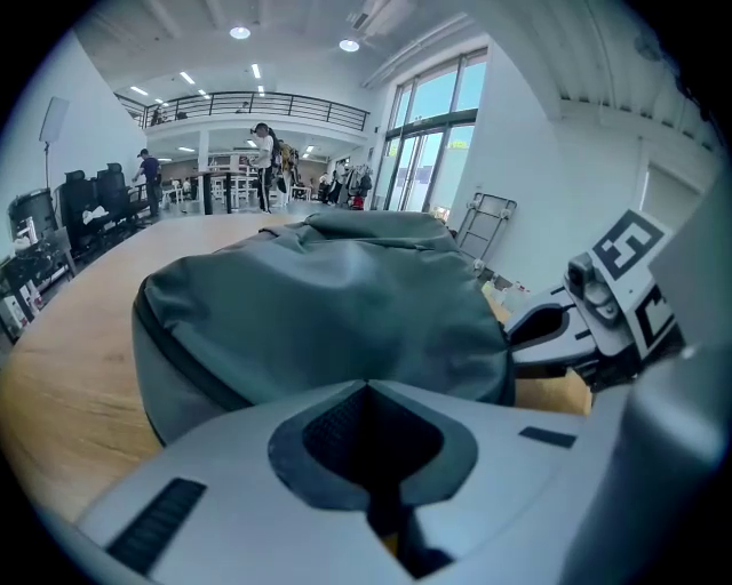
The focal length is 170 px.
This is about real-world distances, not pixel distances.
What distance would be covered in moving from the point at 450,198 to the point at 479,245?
4.562 ft

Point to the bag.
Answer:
(320,302)

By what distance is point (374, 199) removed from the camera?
17.010ft

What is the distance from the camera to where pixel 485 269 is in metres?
2.146

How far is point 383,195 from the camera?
186.67 inches

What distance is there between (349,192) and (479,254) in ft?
15.476

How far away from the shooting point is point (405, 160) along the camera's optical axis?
12.426 ft

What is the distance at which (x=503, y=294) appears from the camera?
1.779 m

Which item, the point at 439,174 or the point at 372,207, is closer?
the point at 439,174

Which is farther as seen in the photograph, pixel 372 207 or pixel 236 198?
pixel 372 207

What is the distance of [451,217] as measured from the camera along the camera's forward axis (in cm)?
258.7

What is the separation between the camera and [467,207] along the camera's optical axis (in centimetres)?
221.3

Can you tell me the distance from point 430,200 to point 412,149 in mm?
1657

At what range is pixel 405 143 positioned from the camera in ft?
12.101

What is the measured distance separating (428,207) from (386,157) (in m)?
2.643

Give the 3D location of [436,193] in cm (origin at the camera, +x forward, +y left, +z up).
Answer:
(316.3, -151.6, 212.4)

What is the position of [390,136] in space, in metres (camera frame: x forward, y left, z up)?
(4.023, -0.787, 4.702)

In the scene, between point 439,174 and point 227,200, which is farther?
point 439,174
